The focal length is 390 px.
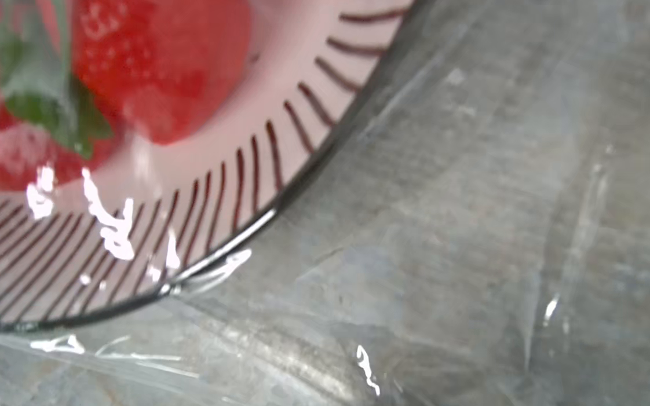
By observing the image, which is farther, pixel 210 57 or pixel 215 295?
pixel 215 295

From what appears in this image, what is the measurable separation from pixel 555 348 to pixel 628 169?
43mm

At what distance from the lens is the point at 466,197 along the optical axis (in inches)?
3.71

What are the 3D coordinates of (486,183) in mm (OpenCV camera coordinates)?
(40, -4, 93)

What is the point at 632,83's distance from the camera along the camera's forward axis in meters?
0.08

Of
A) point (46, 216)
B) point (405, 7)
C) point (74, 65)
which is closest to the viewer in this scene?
point (405, 7)

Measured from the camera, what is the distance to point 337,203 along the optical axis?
10.5 centimetres

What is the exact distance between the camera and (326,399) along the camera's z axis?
0.344 feet

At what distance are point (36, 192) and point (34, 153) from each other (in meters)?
0.01

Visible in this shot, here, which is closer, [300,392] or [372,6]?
[372,6]

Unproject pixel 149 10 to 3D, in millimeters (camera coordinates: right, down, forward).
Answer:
(-33, -35, 84)

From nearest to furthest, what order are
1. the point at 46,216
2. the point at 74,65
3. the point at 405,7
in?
the point at 405,7 < the point at 74,65 < the point at 46,216

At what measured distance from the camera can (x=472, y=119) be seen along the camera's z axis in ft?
0.31

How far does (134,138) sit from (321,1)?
0.05 meters

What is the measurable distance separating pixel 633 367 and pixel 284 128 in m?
0.10

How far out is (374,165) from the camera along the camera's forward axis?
102 millimetres

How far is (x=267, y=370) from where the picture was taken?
11.1cm

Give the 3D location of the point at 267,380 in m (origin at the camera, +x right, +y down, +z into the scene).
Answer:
(-0.016, 0.048, 0.111)

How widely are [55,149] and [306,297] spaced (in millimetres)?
69

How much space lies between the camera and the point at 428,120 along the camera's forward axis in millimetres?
98

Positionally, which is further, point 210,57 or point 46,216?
point 46,216

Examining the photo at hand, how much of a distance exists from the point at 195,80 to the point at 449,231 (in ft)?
0.22

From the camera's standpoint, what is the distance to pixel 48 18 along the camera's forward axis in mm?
86
